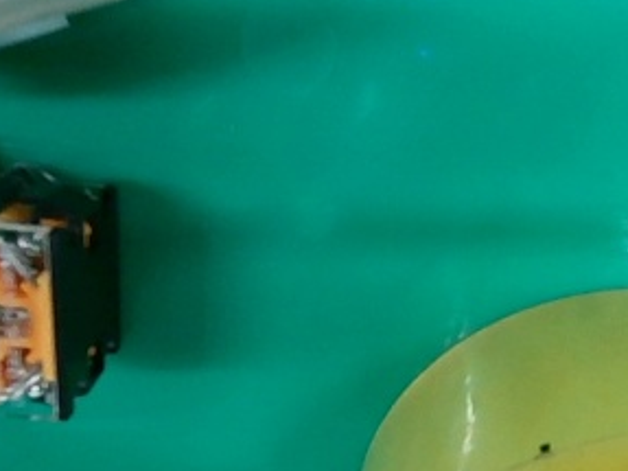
distance from camera to the spot at (486, 250)?
Answer:
The camera is 0.149 m from the spot at (486, 250).
distance from camera to the spot at (16, 23)?
Answer:
The camera is 0.110 m from the spot at (16, 23).
distance from camera to the green tray at (611, 38)?
Answer:
The camera is 0.134 m from the green tray at (611, 38).
distance from camera to the spot at (198, 202)?
Answer:
The camera is 0.152 m from the spot at (198, 202).
distance from camera to the spot at (416, 136)?
Answer:
The camera is 0.144 m from the spot at (416, 136).
distance from camera to the spot at (3, 7)?
Answer:
The camera is 0.104 m from the spot at (3, 7).
What's the straight distance from the spot at (416, 136) over to the spot at (515, 299)?
Answer:
Estimated: 0.035 m.
What's the straight distance from the green tray at (611, 38) over to the spot at (16, 23)?
Answer:
Roughly 0.086 m in a straight line.
